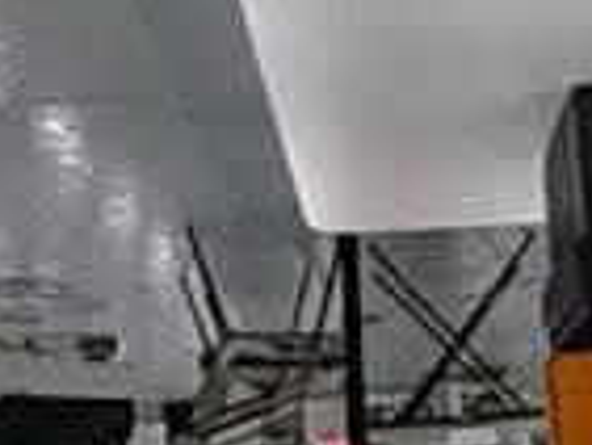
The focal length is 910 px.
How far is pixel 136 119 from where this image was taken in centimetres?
247.8

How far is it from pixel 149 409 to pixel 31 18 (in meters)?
5.533

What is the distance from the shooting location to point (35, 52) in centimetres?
212.2

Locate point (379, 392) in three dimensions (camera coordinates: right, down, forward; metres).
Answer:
(0.572, 1.096, 6.070)

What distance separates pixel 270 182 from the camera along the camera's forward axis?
2.941 m

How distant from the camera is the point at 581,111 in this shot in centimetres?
55.5

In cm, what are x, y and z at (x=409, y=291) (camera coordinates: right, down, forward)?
(48.6, 28.8, 385.2)

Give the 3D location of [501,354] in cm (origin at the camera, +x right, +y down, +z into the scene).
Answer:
(126.2, 80.8, 553.4)

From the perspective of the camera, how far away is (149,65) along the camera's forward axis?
2183 mm

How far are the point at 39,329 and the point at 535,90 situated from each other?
15.104 feet

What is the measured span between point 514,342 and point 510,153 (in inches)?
191.20

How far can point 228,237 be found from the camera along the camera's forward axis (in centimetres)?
352.7

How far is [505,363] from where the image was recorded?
18.674 ft

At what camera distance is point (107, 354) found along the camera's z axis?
18.590ft

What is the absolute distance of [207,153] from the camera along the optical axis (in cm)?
269.9
